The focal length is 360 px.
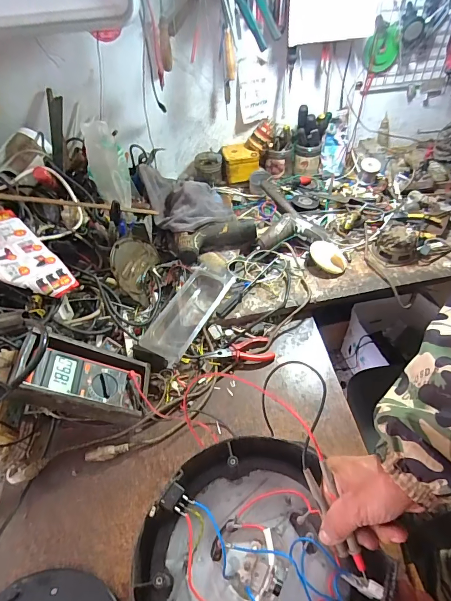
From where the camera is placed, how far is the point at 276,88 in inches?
40.20

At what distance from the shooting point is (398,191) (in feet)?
3.21

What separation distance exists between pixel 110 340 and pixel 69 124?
0.62 meters

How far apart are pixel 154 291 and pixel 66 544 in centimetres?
50.4

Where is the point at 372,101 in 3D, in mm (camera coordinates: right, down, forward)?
(432, -575, 1063)

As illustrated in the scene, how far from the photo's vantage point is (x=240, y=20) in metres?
0.86

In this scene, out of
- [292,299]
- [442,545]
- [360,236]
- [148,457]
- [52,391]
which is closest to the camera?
[442,545]

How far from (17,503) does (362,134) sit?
1207 mm

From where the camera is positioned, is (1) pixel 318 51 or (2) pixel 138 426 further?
(1) pixel 318 51

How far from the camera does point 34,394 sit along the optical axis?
1.722ft

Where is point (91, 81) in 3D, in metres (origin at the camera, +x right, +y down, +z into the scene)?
(-0.319, -0.523, 0.928)

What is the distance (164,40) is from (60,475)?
3.129 feet

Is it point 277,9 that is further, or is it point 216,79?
point 216,79

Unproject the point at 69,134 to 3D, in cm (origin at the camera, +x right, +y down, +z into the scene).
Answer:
(-40.7, -43.3, 101.5)

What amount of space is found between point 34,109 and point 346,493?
43.81 inches

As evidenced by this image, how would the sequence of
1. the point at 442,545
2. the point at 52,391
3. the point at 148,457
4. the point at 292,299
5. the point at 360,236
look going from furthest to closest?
1. the point at 360,236
2. the point at 292,299
3. the point at 148,457
4. the point at 52,391
5. the point at 442,545

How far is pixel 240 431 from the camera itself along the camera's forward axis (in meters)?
0.62

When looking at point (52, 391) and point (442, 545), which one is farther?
point (52, 391)

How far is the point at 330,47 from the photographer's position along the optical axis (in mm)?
877

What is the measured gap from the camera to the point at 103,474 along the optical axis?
0.58 m

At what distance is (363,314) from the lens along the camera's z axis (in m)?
1.41

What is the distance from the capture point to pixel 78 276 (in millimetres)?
771

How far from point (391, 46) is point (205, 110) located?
0.50m
